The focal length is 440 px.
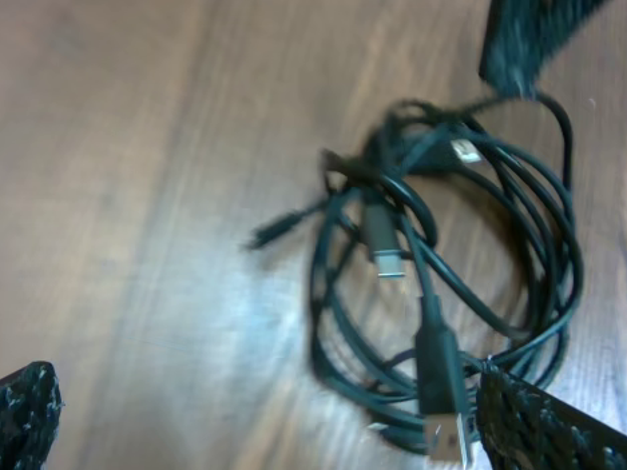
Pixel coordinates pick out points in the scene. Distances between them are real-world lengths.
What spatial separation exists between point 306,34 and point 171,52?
0.302 ft

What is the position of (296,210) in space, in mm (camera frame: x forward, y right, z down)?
(249, -10, -14)

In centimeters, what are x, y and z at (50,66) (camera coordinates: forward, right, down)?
(27.3, -17.6, -11.3)

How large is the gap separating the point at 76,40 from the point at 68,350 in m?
0.21

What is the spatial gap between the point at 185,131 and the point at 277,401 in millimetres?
166

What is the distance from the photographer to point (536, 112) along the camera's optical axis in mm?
283

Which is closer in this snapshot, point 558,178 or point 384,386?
point 384,386

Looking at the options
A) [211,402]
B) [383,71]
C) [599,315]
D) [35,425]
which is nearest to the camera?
[35,425]

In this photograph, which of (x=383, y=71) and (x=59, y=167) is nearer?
(x=59, y=167)

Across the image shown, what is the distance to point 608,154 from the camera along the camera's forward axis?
0.906 ft

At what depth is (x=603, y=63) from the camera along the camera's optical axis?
0.30 metres

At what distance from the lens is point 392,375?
0.713 ft

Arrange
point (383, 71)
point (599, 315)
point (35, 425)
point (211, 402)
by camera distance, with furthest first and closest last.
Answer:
point (383, 71) → point (599, 315) → point (211, 402) → point (35, 425)

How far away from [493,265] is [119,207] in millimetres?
213

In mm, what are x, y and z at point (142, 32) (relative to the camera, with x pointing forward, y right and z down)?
(287, -117, -139)

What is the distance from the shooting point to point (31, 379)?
0.08 meters

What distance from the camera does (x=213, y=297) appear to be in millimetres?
229

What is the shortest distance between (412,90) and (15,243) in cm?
25.7

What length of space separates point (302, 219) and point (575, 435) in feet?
0.61

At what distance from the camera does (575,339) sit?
9.27 inches

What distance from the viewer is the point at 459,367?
0.13m

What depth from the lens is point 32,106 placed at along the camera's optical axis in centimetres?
26.2

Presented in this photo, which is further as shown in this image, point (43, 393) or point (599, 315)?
point (599, 315)
